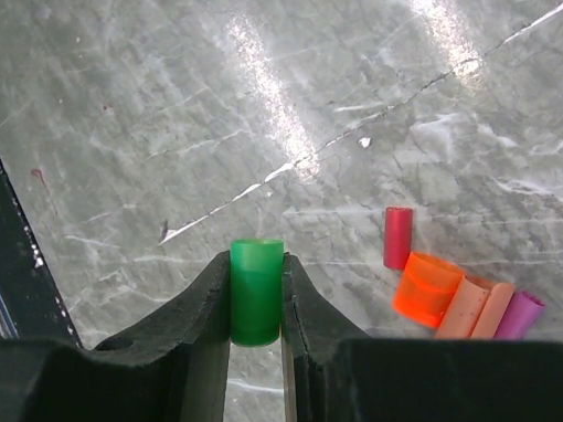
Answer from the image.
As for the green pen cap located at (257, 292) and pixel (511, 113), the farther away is pixel (511, 113).
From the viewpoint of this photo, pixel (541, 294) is 20 cm away.
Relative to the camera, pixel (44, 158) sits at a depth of 32 cm.
